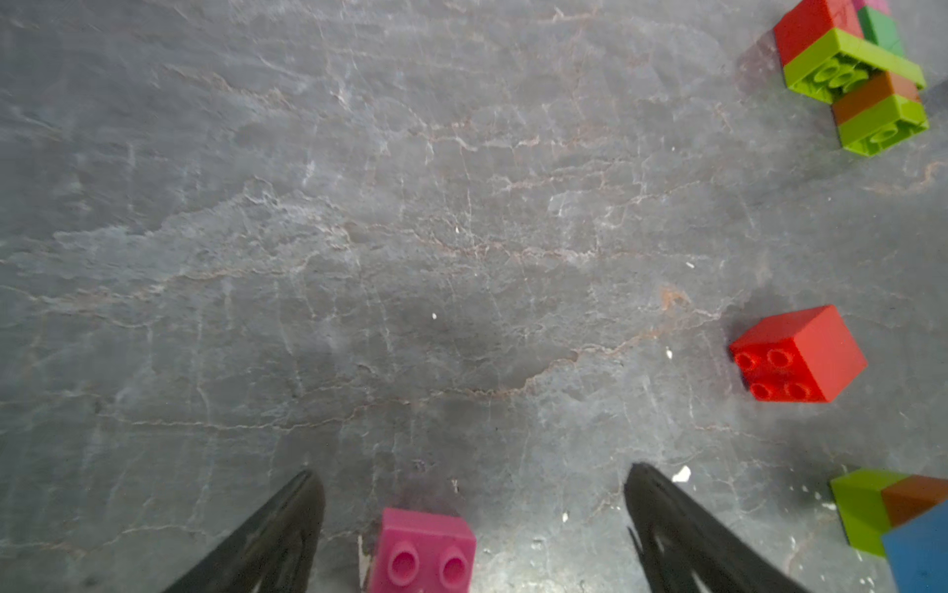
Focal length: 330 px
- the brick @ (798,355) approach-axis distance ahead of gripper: 6.5 centimetres
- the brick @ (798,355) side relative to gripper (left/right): right
